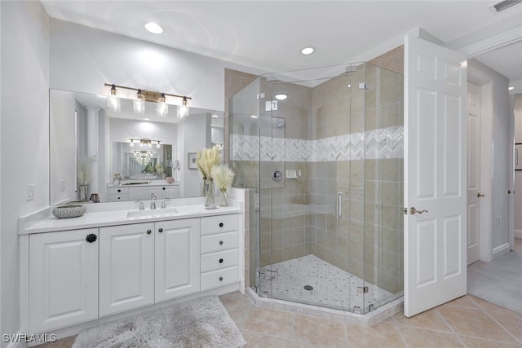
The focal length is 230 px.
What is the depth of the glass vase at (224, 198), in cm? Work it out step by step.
Opposite edges: (223, 187), (223, 207)
Real span ~ 21.4 cm
Apparent span = 207 - 187 = 20 px
Depth = focal length * real span / apparent span = 230 * 21.4 / 20 = 246.1 cm
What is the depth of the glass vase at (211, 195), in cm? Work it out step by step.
Opposite edges: (210, 178), (210, 209)
Real span ~ 33.1 cm
Apparent span = 209 - 178 = 31 px
Depth = focal length * real span / apparent span = 230 * 33.1 / 31 = 245.6 cm
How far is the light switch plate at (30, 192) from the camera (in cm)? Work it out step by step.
Opposite edges: (31, 183), (30, 201)
Real span ~ 12.6 cm
Apparent span = sqrt((31 - 30)**2 + (201 - 183)**2) = 18 px
Depth = focal length * real span / apparent span = 230 * 12.6 / 18 = 161.0 cm
